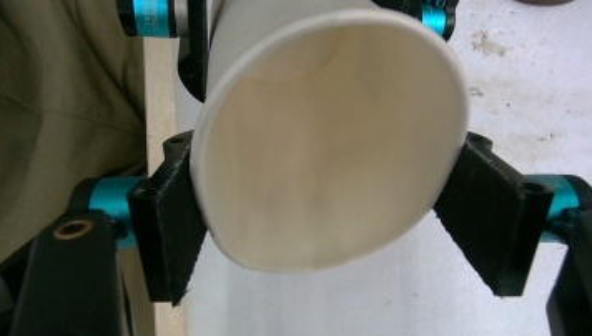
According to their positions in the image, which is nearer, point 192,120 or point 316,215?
point 316,215

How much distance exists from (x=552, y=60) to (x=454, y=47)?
2.46 inches

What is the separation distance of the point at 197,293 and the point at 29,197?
0.149m

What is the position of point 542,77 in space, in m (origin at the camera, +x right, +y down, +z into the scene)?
(0.144, -0.053, 0.211)

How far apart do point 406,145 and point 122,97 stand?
24.5cm

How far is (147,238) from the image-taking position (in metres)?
0.073

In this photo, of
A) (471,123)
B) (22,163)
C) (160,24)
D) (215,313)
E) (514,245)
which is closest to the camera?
(514,245)

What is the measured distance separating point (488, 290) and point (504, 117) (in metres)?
0.095

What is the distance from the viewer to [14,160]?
0.229 meters

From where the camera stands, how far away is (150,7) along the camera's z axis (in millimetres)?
99

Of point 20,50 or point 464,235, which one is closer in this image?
point 464,235

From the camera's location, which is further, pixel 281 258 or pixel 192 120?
pixel 192 120

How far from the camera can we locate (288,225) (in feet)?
0.369

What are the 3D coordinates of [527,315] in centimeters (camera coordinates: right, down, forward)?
(12.0, 7.6, 18.6)

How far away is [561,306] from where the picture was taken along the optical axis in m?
0.069

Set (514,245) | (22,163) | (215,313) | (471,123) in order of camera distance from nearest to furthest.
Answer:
(514,245)
(215,313)
(471,123)
(22,163)

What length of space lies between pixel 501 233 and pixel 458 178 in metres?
0.020

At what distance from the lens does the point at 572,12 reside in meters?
0.222

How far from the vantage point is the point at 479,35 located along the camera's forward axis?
0.210 meters

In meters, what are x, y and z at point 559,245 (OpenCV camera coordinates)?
(0.143, 0.042, 0.194)

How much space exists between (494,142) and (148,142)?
18.4 cm

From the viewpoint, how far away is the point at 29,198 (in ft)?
0.762

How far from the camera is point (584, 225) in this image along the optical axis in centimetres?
6.7
